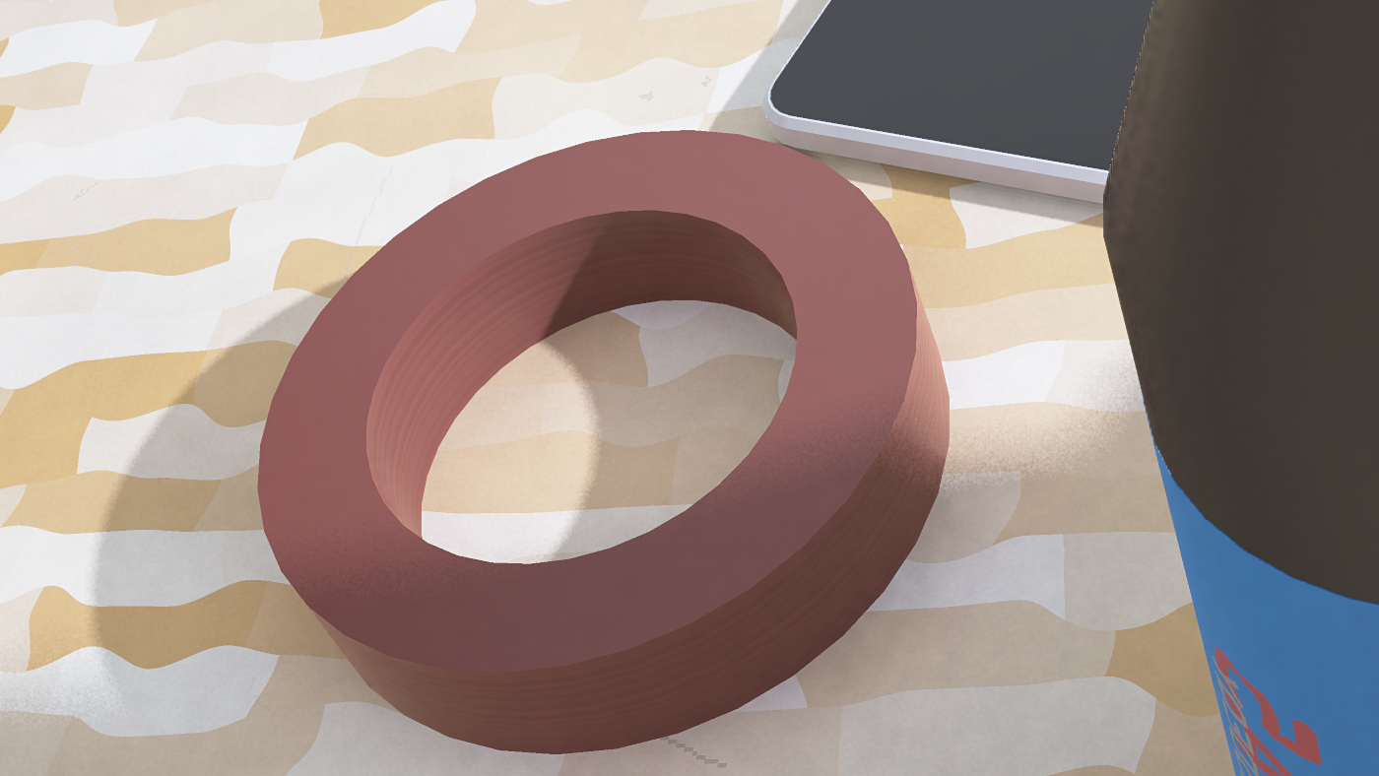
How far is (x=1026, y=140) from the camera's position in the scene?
39.5 centimetres

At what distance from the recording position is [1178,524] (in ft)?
0.704

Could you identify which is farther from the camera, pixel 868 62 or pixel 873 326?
pixel 868 62

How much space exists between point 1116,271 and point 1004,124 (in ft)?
0.696

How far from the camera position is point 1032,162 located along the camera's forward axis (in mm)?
392

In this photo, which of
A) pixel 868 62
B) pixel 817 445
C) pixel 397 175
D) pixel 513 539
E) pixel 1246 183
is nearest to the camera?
pixel 1246 183

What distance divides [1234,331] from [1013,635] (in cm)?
16.7

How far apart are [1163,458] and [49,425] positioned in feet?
0.949

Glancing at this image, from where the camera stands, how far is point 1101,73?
0.401 meters

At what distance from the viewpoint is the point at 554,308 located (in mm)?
409

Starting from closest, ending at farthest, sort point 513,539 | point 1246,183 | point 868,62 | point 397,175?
point 1246,183 → point 513,539 → point 868,62 → point 397,175

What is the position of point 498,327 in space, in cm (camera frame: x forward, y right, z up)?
(40.6, -3.5, 1.1)

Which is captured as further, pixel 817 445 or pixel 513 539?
pixel 513 539

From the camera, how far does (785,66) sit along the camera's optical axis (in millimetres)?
429

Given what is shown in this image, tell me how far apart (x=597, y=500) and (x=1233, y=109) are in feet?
0.741

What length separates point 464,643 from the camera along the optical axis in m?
0.339

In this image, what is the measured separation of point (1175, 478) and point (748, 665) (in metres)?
0.144

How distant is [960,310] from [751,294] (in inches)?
1.48

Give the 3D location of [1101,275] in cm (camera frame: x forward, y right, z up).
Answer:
(38.0, 7.1, 1.9)

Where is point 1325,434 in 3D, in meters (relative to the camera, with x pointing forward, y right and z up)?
(0.175, 0.050, -0.004)

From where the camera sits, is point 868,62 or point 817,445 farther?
point 868,62

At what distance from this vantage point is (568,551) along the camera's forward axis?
14.85 inches

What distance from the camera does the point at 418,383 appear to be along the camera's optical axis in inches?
15.54
